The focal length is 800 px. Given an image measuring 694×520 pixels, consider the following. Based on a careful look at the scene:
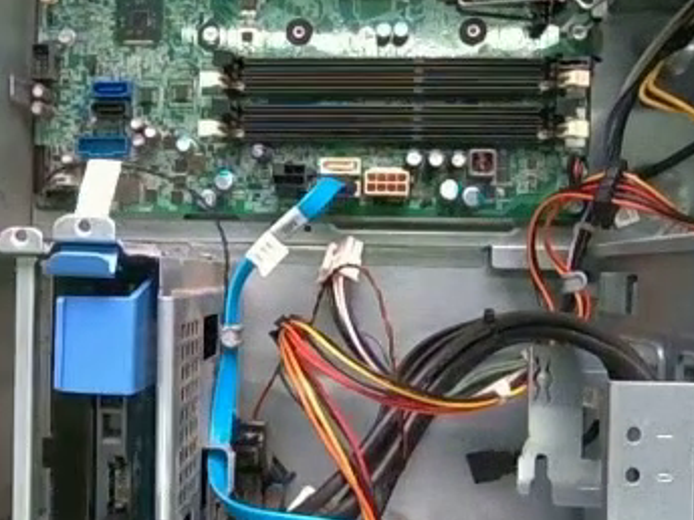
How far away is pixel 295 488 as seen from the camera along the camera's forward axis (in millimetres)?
366

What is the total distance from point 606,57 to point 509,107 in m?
0.05

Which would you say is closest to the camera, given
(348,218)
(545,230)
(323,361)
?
(323,361)

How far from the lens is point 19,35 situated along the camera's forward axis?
1.129 ft

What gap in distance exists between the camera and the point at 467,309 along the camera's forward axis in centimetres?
36.2

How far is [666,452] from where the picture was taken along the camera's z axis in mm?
202

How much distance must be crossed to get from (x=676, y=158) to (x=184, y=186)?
0.21 meters

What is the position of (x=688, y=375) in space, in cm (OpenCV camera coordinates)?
(10.0, 3.4, 24.1)

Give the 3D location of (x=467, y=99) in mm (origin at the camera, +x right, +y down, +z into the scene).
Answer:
(51, -69, 348)

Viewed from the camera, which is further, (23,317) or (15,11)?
(15,11)

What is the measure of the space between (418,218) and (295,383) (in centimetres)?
9.7

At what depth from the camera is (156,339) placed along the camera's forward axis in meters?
0.23

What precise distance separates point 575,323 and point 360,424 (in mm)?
121

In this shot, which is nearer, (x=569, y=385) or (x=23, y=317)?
(x=23, y=317)

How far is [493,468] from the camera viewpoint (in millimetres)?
360

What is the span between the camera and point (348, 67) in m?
0.35

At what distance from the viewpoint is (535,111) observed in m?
0.34
